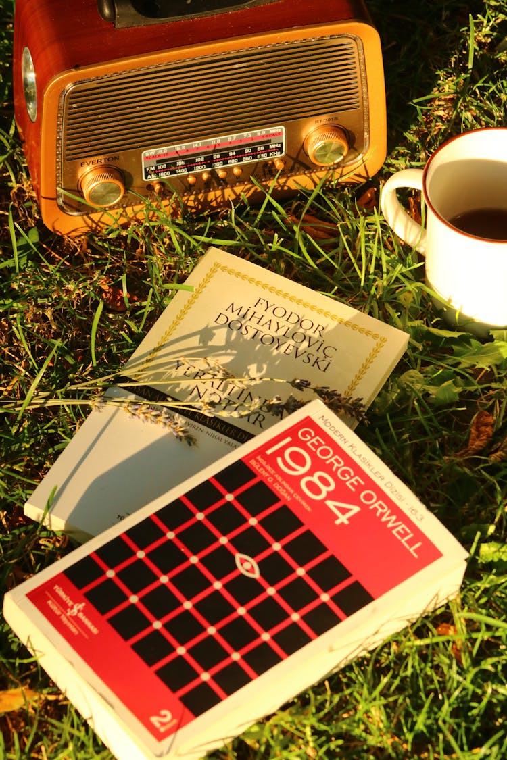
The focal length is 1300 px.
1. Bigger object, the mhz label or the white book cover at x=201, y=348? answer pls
The white book cover
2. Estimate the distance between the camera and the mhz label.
~0.754 meters
